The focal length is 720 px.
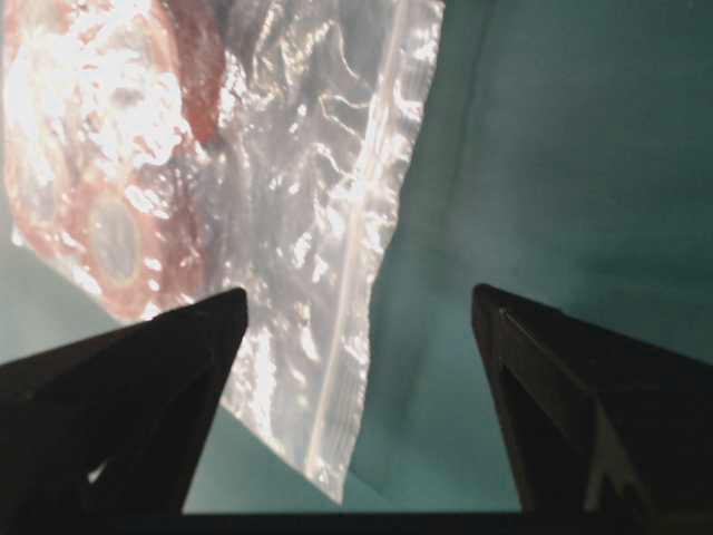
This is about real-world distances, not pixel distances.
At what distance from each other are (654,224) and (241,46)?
13.3cm

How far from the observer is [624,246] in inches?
5.97

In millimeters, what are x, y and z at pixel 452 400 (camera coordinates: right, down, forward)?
(26, 32, 190)

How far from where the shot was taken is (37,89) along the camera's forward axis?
11.98 inches

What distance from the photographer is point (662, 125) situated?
0.466ft

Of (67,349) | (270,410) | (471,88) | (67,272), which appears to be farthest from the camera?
(67,272)

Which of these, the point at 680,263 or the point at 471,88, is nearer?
the point at 680,263

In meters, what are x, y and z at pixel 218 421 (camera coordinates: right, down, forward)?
(-0.049, 0.052, 0.264)

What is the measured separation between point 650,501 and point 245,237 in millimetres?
177

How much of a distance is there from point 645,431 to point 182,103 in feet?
0.651

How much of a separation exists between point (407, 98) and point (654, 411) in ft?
0.384

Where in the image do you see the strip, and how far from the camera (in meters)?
(361, 266), 0.202 meters

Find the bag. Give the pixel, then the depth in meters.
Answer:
[300, 223], 0.216 meters

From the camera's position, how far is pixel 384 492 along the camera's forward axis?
213 mm

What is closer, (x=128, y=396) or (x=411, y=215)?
(x=128, y=396)

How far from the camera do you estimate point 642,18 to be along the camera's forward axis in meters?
0.141

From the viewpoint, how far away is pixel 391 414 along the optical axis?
0.205m

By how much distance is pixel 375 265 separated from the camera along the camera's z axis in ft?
0.652

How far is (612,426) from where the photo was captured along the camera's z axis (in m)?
0.086
